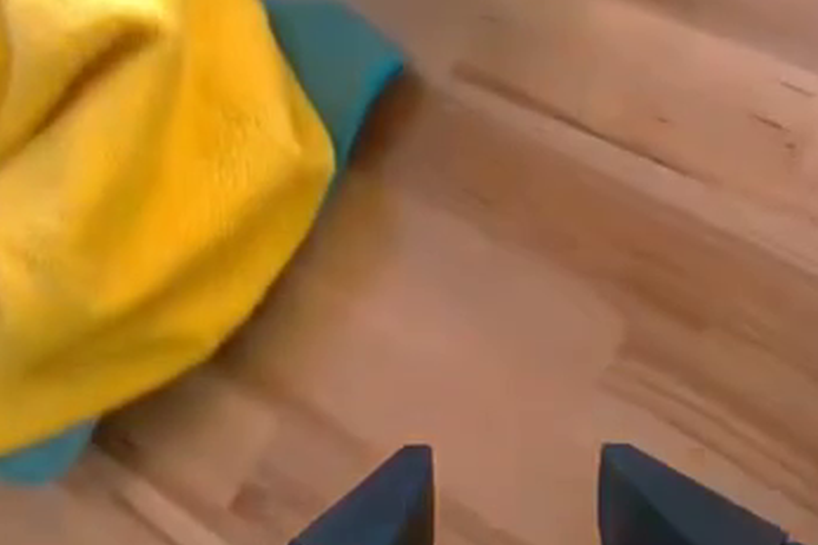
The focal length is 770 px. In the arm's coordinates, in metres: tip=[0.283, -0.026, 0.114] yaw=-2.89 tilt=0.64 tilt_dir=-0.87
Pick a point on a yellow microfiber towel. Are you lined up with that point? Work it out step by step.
Yellow microfiber towel: at (88, 163)
Where the gripper would land if it went straight down: (619, 493)
Gap right in the image: about -0.126 m
Gap up in the image: about 0.084 m
Image right, in the arm's axes = (cos(yaw), sin(yaw)) = (cos(-2.89), sin(-2.89)) = (-0.969, -0.249)
Image up, in the arm's axes = (-sin(yaw), cos(yaw)) = (0.249, -0.969)
Move = gap right * image right + gap up * image up = -0.126 * (-0.969, -0.249) + 0.084 * (0.249, -0.969) = (0.143, -0.050) m
Goal = tip + move = (0.283, -0.026) + (0.143, -0.050) = (0.426, -0.076) m
Distance to move = sqrt(0.143^2 + (-0.050)^2) = 0.151 m
Lined up (within 0.02 m)? 0.151 >= 0.02, so no
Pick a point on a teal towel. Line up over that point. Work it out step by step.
Teal towel: at (342, 57)
Where the gripper would land if it went straight down: (619, 493)
Gap right in the image: about -0.084 m
Gap up in the image: about 0.144 m
Image right, in the arm's axes = (cos(yaw), sin(yaw)) = (cos(-2.89), sin(-2.89)) = (-0.969, -0.249)
Image up, in the arm's axes = (-sin(yaw), cos(yaw)) = (0.249, -0.969)
Move = gap right * image right + gap up * image up = -0.084 * (-0.969, -0.249) + 0.144 * (0.249, -0.969) = (0.117, -0.119) m
Goal = tip + move = (0.283, -0.026) + (0.117, -0.119) = (0.400, -0.145) m
Distance to move = sqrt(0.117^2 + (-0.119)^2) = 0.167 m
Lined up before moving (within 0.02 m)? 0.167 >= 0.02, so no
